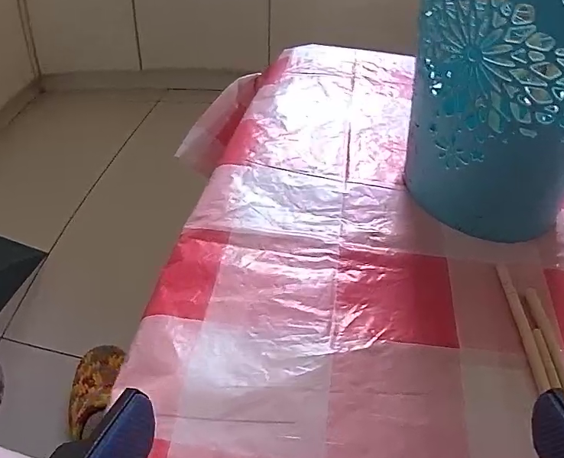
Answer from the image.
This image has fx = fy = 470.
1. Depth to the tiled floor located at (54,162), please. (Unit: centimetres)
105.1 cm
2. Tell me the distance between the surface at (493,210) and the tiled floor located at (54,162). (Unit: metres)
1.073 m
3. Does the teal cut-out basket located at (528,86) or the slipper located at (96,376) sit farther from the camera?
the slipper
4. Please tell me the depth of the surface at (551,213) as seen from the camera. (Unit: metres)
0.228 m
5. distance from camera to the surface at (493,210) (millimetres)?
225 mm
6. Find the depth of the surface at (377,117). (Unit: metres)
0.330 m
